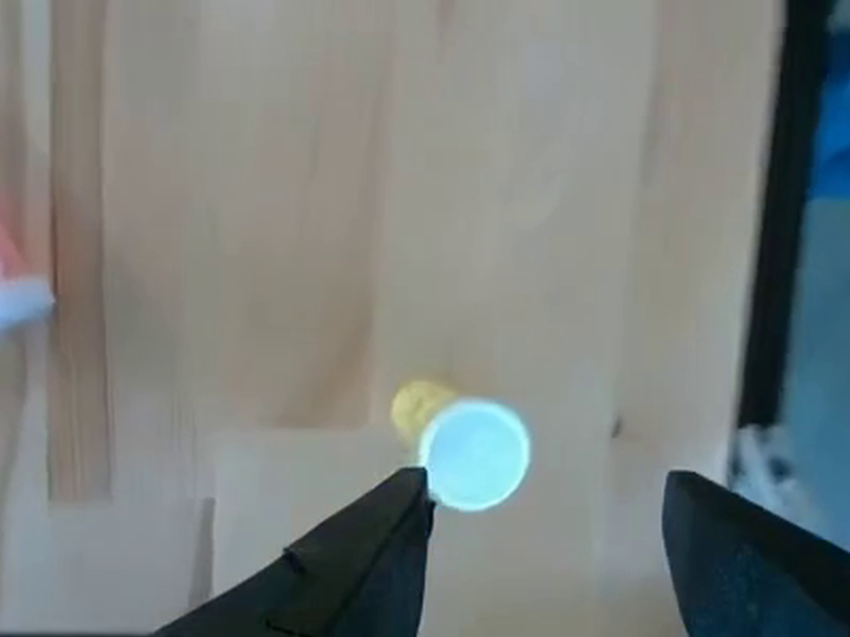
Left or right of the claw is the white cap @ [11, 303]?
Left.

how far in front of the tool tip is the white cap @ [11, 303], along the approach
Roughly 6.7 centimetres.

End effector frame, image vertical: up or down toward the white cap @ [11, 303]?
Up.

